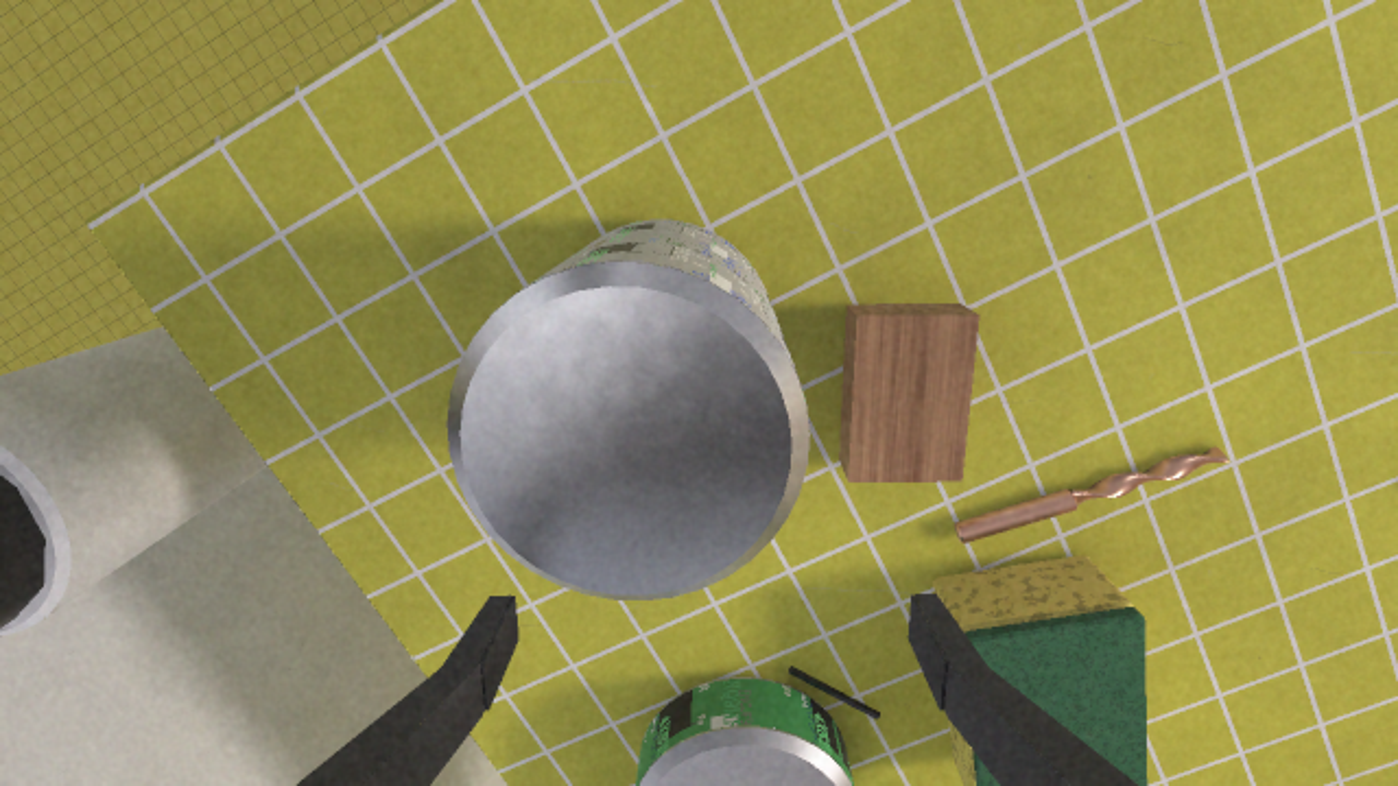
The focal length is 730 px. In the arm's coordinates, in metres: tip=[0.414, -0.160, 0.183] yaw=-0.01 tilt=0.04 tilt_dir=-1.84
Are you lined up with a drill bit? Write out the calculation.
Drill bit: at (1075, 498)
Spot straight below the gripper: (714, 435)
Gap right in the image ≈ 0.127 m
Gap up in the image ≈ -0.023 m
Image right, in the arm's axes = (cos(yaw), sin(yaw)) = (cos(-0.01), sin(-0.01)) = (1.000, -0.010)
Image up, in the arm's axes = (-sin(yaw), cos(yaw)) = (0.010, 1.000)
Move = gap right · image right + gap up · image up = 0.127 · (1.000, -0.010) + (-0.023) · (0.010, 1.000) = (0.127, -0.024) m
New position = tip + move = (0.414, -0.160) + (0.127, -0.024) = (0.541, -0.184) m
Distance to move = √(0.127² + (-0.024)²) = 0.129 m
Lined up (within 0.02 m)? 0.129 ≥ 0.02, so no
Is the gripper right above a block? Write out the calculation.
Block: at (907, 391)
Spot straight below the gripper: (714, 435)
Gap right in the image ≈ 0.063 m
Gap up in the image ≈ 0.022 m
Image right, in the arm's axes = (cos(yaw), sin(yaw)) = (cos(-0.01), sin(-0.01)) = (1.000, -0.010)
Image up, in the arm's axes = (-sin(yaw), cos(yaw)) = (0.010, 1.000)
Move = gap right · image right + gap up · image up = 0.063 · (1.000, -0.010) + 0.022 · (0.010, 1.000) = (0.063, 0.021) m
New position = tip + move = (0.414, -0.160) + (0.063, 0.021) = (0.477, -0.139) m
Distance to move = √(0.063² + 0.021²) = 0.066 m
Lined up (within 0.02 m)? 0.066 ≥ 0.02, so no
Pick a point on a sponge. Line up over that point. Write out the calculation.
Sponge: at (1058, 653)
Spot straight below the gripper: (714, 435)
Gap right in the image ≈ 0.113 m
Gap up in the image ≈ -0.063 m
Image right, in the arm's axes = (cos(yaw), sin(yaw)) = (cos(-0.01), sin(-0.01)) = (1.000, -0.010)
Image up, in the arm's axes = (-sin(yaw), cos(yaw)) = (0.010, 1.000)
Move = gap right · image right + gap up · image up = 0.113 · (1.000, -0.010) + (-0.063) · (0.010, 1.000) = (0.112, -0.064) m
New position = tip + move = (0.414, -0.160) + (0.112, -0.064) = (0.526, -0.224) m
Distance to move = √(0.112² + (-0.064)²) = 0.129 m
Lined up before the move (within 0.02 m)? 0.129 ≥ 0.02, so no
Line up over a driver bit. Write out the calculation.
Driver bit: at (835, 693)
Spot straight below the gripper: (714, 435)
Gap right in the image ≈ 0.047 m
Gap up in the image ≈ -0.110 m
Image right, in the arm's axes = (cos(yaw), sin(yaw)) = (cos(-0.01), sin(-0.01)) = (1.000, -0.010)
Image up, in the arm's axes = (-sin(yaw), cos(yaw)) = (0.010, 1.000)
Move = gap right · image right + gap up · image up = 0.047 · (1.000, -0.010) + (-0.110) · (0.010, 1.000) = (0.046, -0.110) m
New position = tip + move = (0.414, -0.160) + (0.046, -0.110) = (0.460, -0.270) m
Distance to move = √(0.046² + (-0.110)²) = 0.119 m
Lined up before the move (within 0.02 m)? 0.119 ≥ 0.02, so no
